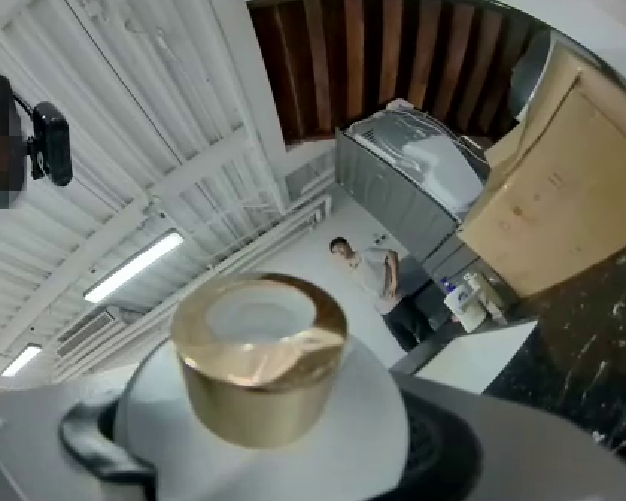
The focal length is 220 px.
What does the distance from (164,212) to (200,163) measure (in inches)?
20.98

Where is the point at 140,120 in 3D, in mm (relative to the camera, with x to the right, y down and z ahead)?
(-1197, -975, 1196)

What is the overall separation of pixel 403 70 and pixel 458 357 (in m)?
2.031

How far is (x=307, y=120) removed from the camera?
6.561 ft

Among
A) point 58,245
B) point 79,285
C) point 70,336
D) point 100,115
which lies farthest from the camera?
point 70,336

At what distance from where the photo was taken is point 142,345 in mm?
2608

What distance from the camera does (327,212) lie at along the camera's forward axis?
3.283 metres

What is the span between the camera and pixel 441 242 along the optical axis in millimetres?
1163

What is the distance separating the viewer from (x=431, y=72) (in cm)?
155.7

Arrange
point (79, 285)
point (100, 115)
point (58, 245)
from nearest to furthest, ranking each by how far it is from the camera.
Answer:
1. point (100, 115)
2. point (58, 245)
3. point (79, 285)

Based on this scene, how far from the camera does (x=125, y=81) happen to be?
3.095ft

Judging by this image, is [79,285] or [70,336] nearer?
[79,285]

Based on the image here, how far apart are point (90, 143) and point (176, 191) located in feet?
2.602

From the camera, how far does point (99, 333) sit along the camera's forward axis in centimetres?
205.9

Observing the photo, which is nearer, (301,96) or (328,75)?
(328,75)

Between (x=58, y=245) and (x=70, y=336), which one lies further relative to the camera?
(x=70, y=336)

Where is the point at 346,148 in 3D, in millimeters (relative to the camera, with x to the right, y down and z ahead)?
(224, -633, 1365)

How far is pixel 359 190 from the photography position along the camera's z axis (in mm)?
1535

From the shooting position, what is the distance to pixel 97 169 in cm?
117.9

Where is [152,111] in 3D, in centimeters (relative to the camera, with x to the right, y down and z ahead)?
(-111.0, -104.0, 121.7)

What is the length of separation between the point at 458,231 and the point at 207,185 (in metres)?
2.122

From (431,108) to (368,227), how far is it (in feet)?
5.646

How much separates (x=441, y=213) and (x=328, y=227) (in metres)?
2.304
